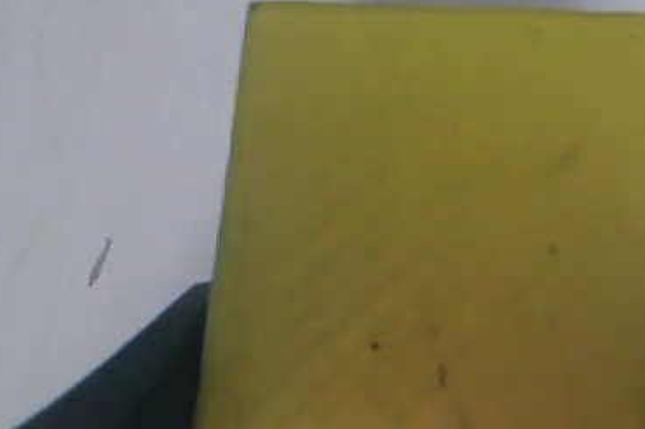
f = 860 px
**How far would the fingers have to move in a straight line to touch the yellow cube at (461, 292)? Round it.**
0.02m

